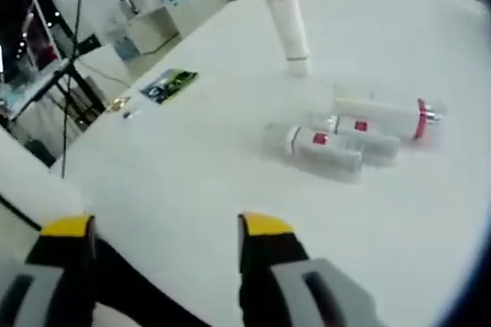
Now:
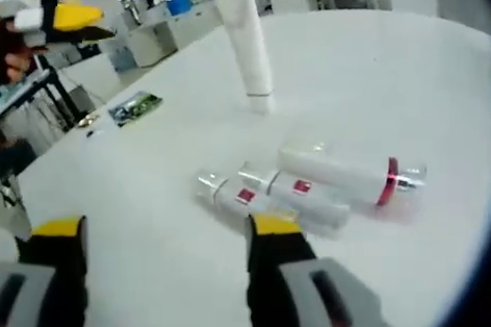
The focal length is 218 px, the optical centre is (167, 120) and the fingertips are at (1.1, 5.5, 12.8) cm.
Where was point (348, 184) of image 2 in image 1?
[392, 122]
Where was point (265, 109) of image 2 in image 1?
[304, 71]
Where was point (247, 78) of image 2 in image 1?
[286, 44]
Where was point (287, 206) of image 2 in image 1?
[354, 143]
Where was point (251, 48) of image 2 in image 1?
[289, 16]
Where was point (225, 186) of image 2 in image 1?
[299, 133]
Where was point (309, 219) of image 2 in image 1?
[371, 151]
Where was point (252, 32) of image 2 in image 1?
[289, 2]
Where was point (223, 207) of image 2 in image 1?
[302, 151]
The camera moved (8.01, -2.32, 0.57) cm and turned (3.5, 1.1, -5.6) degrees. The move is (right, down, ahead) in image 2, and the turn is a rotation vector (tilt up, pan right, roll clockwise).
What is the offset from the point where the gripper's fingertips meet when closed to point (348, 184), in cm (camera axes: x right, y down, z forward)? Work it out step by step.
Same point in image 1: (392, 122)
Lens distortion: too large to triangulate
Depth by eye: about 12.8 cm
Right of the camera: about 15.0 cm
Down from the camera: about 5.3 cm
From the fingertips = (right, down, depth) - fingertips = (15.0, 5.3, 12.8) - (1.1, 5.5, 12.8) = (13.9, -0.2, 0.0) cm
Would closing now pinch that exact spot? no
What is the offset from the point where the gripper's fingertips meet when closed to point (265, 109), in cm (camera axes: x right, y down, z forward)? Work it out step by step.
Same point in image 1: (304, 71)
Lens distortion: too large to triangulate
Depth by eye: about 31.1 cm
Right of the camera: about 15.1 cm
Down from the camera: about -1.7 cm
From the fingertips = (right, down, depth) - fingertips = (15.1, -1.7, 31.1) - (1.1, 5.5, 12.8) = (14.0, -7.2, 18.3) cm
Would closing now pinch that exact spot? no
